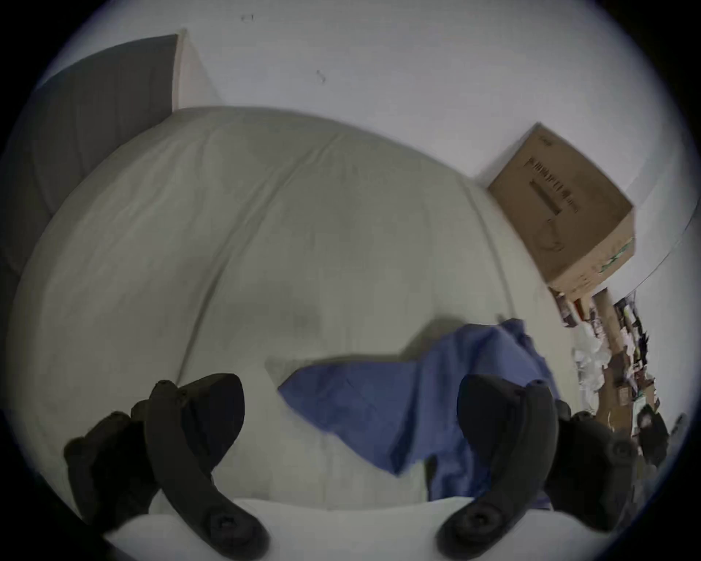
(1) Tell me which of the spot at (246, 282) and the spot at (359, 264) is more distant from the lens.
(a) the spot at (246, 282) (b) the spot at (359, 264)
Solution: b
(2) What's the straight distance from the spot at (377, 189) over to the spot at (368, 225)?
(a) 128 mm (b) 70 mm
Solution: a
(3) What's the 3D distance the spot at (256, 336) to the spot at (359, 264)?
(a) 153 mm (b) 33 mm (c) 329 mm (d) 71 mm
Solution: a
(4) Looking at this photo, what's the depth of the spot at (377, 189)?
(a) 396 mm (b) 115 mm (c) 62 mm (d) 213 mm
Solution: a
(5) Please report the distance between the lens and the spot at (256, 336).
(a) 179 mm (b) 92 mm
Solution: a
(6) Can you tell me whether the spot at (399, 382) or the spot at (276, 395) is closer to the camera?
(a) the spot at (276, 395) (b) the spot at (399, 382)
Solution: a
(7) Give me the direct distance from the spot at (276, 395) to the spot at (399, 382).
(a) 116 mm (b) 56 mm (c) 13 mm (d) 28 mm
Solution: a
(8) Need depth of the spot at (368, 225) from the camera.
(a) 1439 mm (b) 678 mm (c) 319 mm (d) 150 mm
Solution: c
